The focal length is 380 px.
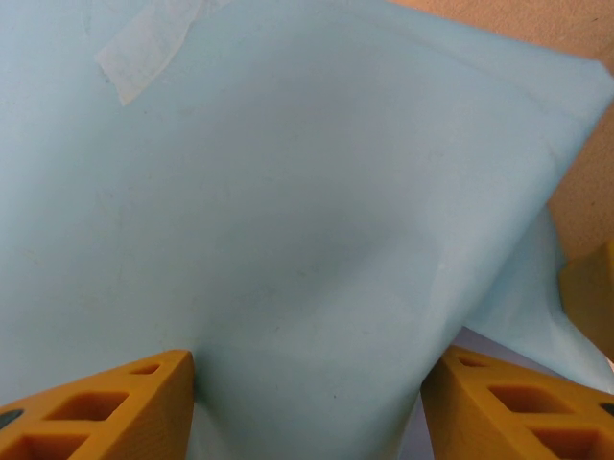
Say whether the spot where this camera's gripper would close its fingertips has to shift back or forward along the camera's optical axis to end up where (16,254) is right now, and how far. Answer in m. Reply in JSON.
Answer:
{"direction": "forward", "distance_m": 0.026}

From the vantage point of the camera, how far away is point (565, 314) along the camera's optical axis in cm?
11.7

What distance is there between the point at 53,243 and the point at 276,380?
8.6 centimetres

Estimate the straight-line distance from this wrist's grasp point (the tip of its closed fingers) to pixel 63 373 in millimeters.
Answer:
71

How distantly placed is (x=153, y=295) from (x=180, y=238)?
1.7 centimetres

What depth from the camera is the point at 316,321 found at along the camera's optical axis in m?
0.082

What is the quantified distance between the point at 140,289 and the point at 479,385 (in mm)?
84

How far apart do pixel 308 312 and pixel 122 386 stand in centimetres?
4.0

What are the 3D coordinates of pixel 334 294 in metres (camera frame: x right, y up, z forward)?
(0.007, -0.015, 0.082)

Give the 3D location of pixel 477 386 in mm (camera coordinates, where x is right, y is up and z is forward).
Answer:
(33, -30, 69)

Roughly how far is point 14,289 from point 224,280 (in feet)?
0.250

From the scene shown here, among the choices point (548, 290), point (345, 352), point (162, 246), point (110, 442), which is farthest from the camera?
point (548, 290)

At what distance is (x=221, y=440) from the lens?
0.088 metres

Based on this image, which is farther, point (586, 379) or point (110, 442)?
point (586, 379)

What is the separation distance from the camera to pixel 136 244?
104 mm

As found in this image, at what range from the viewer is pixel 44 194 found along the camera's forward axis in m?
0.124

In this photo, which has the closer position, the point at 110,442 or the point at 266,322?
the point at 110,442

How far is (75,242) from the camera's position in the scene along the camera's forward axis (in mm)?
114

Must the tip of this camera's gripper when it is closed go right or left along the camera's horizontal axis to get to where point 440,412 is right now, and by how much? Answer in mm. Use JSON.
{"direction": "right", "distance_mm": 29}

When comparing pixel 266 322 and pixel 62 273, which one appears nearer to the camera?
pixel 266 322

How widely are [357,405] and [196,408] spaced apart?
0.138 feet

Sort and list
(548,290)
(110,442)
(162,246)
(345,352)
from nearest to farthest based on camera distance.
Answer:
(110,442), (345,352), (162,246), (548,290)

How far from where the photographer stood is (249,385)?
0.085 metres

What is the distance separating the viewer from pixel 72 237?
115 mm

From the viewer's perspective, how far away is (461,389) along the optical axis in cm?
7.1

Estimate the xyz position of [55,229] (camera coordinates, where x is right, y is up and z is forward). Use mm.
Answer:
(-79, -1, 118)

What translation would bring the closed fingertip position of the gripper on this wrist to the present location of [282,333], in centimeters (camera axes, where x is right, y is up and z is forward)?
(-0.5, 1.1, -1.0)
